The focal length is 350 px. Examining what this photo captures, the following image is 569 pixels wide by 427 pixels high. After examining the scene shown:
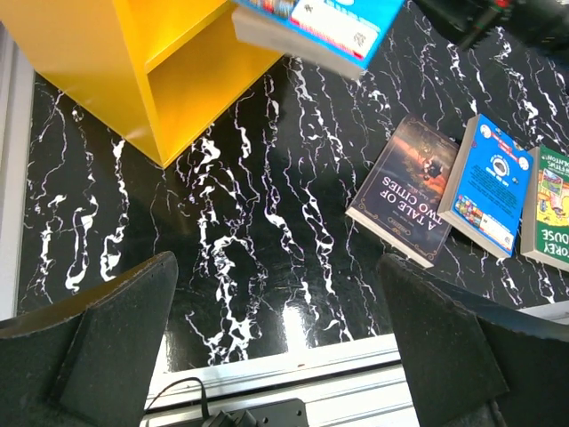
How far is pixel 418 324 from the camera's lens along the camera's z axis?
11.0 centimetres

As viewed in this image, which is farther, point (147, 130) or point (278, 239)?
point (278, 239)

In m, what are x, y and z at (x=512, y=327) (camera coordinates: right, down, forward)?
(0.047, 0.023, 0.071)

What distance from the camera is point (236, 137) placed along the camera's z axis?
519mm

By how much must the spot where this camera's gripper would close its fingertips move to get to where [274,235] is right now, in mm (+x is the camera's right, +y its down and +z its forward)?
(-14, 6, 330)

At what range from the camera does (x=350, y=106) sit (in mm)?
577

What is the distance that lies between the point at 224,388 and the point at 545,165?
607mm

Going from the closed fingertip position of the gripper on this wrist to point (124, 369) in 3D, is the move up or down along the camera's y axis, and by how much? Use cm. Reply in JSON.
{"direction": "down", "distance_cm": 2.4}

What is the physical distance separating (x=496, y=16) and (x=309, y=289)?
349 mm

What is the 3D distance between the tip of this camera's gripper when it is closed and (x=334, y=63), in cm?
20.3

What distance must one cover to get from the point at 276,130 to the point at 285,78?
0.335ft

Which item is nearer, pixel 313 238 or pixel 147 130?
pixel 147 130

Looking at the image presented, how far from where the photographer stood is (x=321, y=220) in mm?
499

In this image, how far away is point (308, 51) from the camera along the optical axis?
28.9 centimetres

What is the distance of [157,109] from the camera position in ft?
1.625

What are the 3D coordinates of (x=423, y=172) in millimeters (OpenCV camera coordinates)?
(212, -69, 531)

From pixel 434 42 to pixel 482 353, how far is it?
0.736 meters

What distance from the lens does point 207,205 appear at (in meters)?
0.476

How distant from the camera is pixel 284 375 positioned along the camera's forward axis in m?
0.425

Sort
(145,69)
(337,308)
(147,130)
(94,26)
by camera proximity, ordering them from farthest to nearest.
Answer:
(337,308) → (147,130) → (145,69) → (94,26)

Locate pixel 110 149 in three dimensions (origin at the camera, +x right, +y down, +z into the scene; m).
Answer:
(-0.243, -0.094, 0.477)

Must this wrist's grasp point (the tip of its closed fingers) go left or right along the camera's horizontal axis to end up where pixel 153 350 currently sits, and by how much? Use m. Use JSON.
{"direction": "left", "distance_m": 0.044}

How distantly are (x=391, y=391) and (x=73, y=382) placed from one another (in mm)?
449

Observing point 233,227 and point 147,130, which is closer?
point 147,130

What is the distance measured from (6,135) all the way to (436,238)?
1.994 feet

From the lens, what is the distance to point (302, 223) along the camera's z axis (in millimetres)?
492

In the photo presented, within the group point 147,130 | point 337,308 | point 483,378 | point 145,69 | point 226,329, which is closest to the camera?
point 483,378
